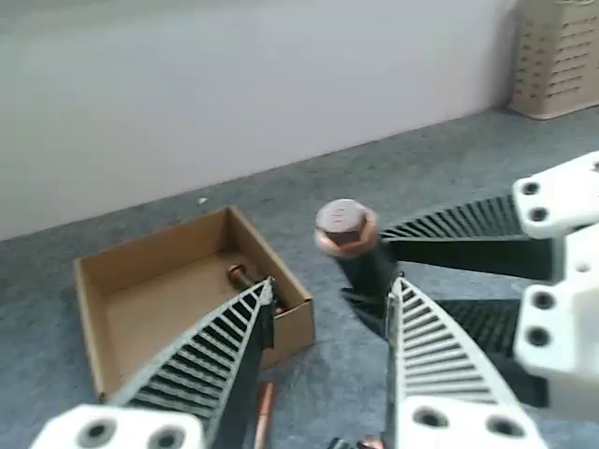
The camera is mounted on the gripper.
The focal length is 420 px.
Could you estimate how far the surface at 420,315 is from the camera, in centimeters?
roughly 10.5 cm
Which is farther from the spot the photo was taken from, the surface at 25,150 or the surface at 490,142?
the surface at 490,142
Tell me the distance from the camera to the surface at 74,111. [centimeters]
roughly 44.5 cm
